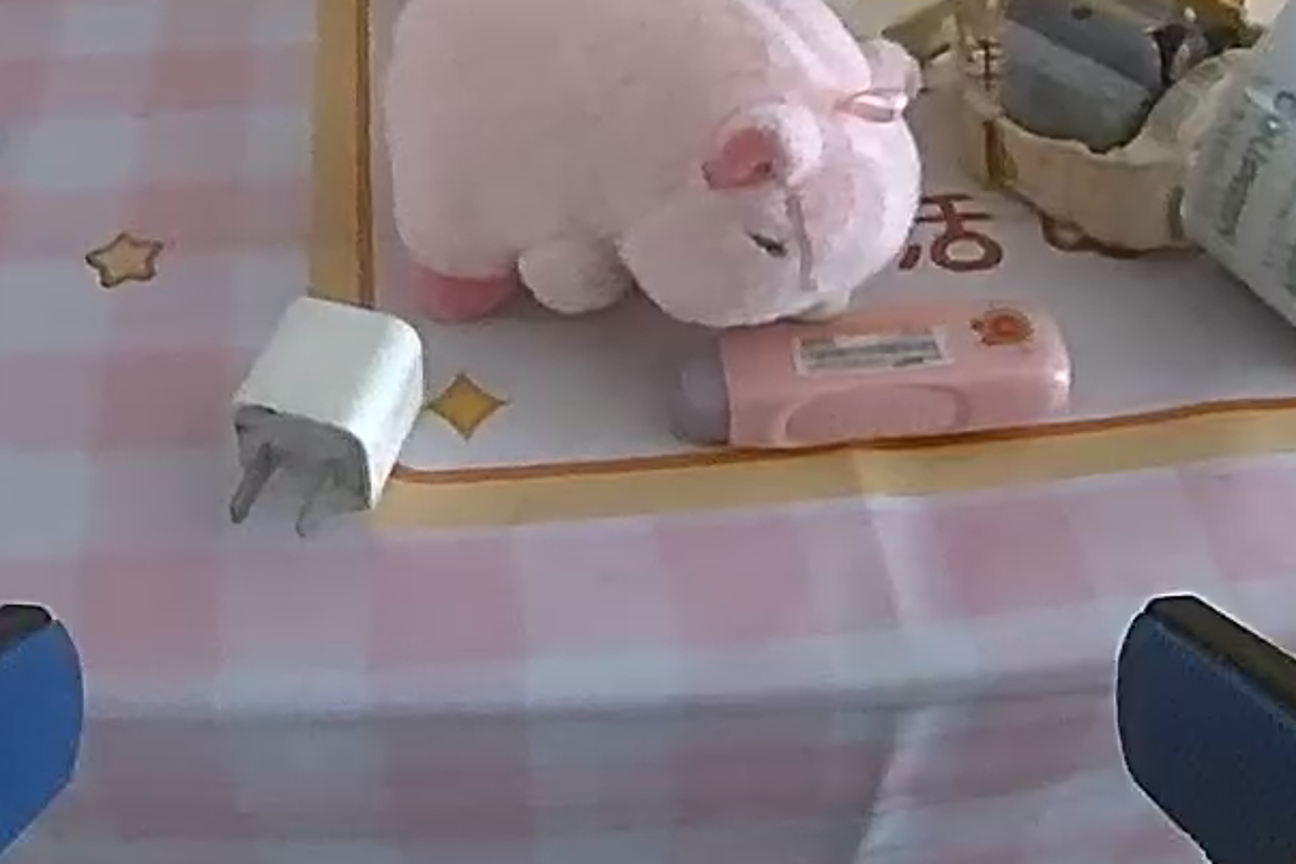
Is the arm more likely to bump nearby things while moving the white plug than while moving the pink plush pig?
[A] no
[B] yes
A
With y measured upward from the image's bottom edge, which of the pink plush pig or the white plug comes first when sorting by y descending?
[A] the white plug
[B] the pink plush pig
B
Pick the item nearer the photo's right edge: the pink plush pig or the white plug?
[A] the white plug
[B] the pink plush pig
B
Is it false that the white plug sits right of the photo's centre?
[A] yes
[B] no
A
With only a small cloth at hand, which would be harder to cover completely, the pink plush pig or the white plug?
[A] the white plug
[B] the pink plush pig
B
